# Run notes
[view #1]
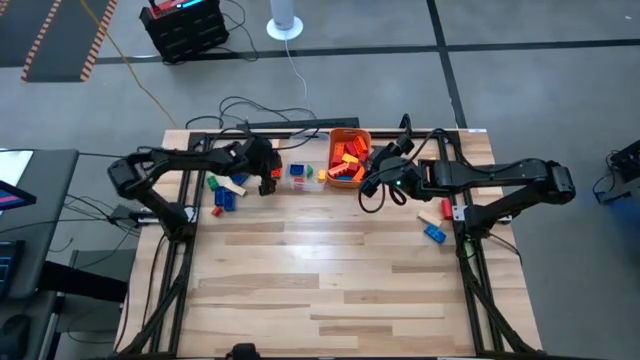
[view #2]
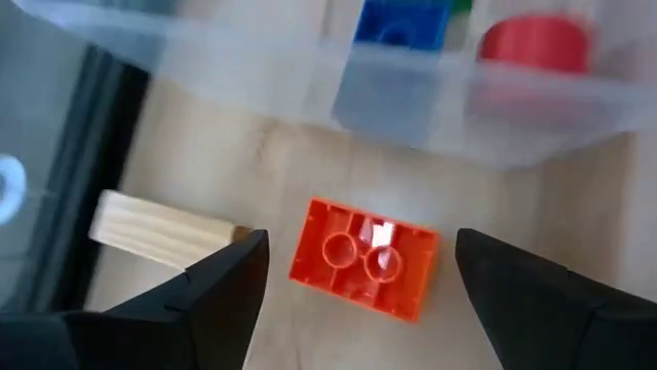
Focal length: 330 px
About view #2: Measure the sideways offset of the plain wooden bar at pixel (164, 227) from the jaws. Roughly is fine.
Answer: 9 centimetres to the left
